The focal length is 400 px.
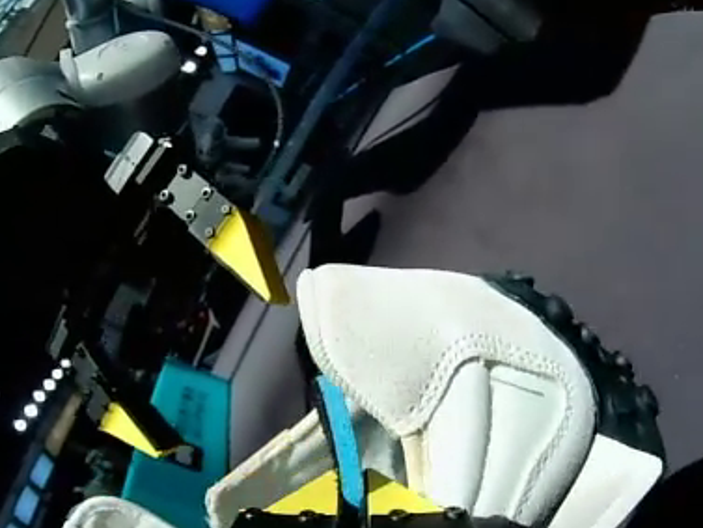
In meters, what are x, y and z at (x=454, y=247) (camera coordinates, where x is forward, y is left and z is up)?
(0.278, -0.074, 0.013)

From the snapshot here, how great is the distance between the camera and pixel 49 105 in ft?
0.60

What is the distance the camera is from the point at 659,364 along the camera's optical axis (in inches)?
4.37

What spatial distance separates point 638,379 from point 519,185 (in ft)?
0.51

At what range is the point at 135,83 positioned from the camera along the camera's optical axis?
10.53 inches

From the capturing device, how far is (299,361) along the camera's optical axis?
45.2 centimetres

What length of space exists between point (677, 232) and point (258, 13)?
5.055 feet

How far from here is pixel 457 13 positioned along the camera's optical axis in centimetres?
161.8

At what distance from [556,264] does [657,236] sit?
0.06m

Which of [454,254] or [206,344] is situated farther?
[206,344]

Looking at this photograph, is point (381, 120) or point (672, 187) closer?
point (672, 187)

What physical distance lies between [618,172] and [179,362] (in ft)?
2.48

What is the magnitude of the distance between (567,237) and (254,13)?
1.50 meters

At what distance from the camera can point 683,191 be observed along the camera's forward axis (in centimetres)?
12.8

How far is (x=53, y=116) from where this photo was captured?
0.599 feet

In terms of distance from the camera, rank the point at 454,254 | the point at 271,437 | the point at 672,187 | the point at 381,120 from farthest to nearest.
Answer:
the point at 381,120
the point at 271,437
the point at 454,254
the point at 672,187

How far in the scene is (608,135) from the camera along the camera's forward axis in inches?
7.23

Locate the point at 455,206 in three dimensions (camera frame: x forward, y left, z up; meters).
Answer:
(0.301, -0.081, 0.047)

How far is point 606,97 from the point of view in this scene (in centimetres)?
19.4

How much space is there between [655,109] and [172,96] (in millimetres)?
361

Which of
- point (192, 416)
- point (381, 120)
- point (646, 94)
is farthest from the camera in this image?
point (381, 120)

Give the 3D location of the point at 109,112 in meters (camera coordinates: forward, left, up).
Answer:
(0.265, 0.197, 0.132)

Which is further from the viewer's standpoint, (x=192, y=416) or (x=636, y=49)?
(x=192, y=416)
